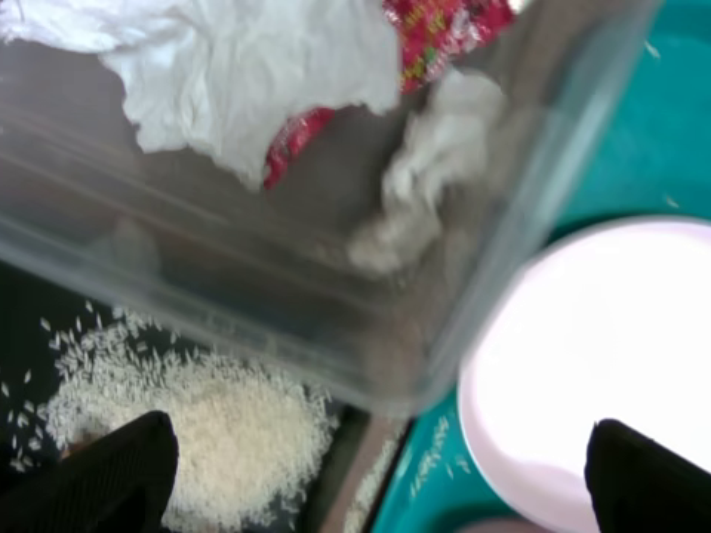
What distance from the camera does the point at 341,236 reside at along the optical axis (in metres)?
0.26

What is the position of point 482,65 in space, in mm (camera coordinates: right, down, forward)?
(61, -96, 227)

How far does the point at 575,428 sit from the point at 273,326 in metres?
0.18

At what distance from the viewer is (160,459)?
0.298 ft

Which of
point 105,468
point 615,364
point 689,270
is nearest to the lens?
point 105,468

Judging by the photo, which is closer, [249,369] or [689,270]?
[689,270]

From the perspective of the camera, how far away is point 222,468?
300 mm

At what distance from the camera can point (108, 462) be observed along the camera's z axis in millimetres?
75

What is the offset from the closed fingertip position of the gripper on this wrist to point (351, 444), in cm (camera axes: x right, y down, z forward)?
(-0.7, 7.4, 19.7)

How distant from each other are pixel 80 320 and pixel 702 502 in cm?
30.7

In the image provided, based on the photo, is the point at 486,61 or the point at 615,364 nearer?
the point at 486,61

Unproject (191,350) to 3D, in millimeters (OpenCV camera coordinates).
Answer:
(-95, 49, 285)

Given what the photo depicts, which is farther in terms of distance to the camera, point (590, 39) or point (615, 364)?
point (615, 364)

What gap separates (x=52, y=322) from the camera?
0.952 ft

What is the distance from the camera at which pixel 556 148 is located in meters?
0.14

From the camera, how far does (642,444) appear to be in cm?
7.6

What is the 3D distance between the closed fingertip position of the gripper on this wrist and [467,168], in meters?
0.14

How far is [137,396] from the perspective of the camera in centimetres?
29.6

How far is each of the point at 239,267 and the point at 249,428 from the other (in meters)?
0.10

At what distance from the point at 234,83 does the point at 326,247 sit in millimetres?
92

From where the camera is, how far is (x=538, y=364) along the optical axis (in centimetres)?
26.2

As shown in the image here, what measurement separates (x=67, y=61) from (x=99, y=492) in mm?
250

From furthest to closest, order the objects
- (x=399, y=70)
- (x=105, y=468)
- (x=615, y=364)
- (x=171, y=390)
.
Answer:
1. (x=171, y=390)
2. (x=615, y=364)
3. (x=399, y=70)
4. (x=105, y=468)

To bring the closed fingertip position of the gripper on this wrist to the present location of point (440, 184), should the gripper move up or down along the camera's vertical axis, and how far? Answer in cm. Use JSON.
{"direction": "up", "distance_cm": 7.0}

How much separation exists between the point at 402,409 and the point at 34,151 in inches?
9.32

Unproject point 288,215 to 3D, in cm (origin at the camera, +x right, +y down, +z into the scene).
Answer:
(-3.5, -2.7, 25.7)

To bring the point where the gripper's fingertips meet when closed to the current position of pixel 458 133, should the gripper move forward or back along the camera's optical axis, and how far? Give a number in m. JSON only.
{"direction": "forward", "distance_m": 0.109}
